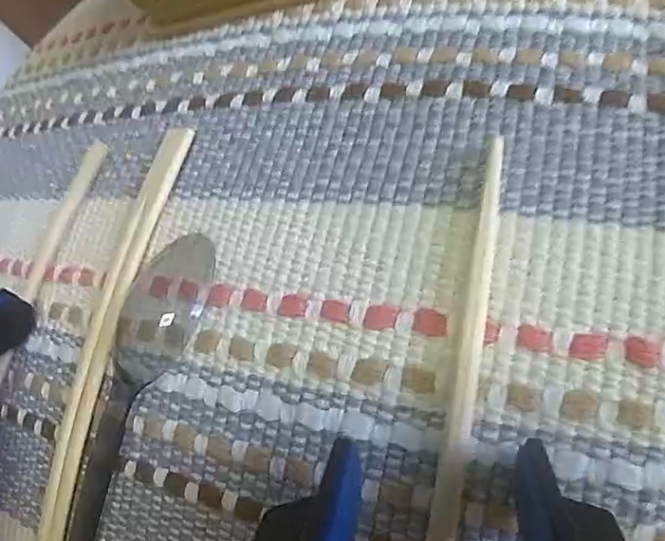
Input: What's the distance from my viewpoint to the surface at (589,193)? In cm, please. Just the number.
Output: 13.4
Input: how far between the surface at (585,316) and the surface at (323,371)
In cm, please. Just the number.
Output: 6.6
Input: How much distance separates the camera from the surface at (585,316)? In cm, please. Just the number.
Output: 12.4
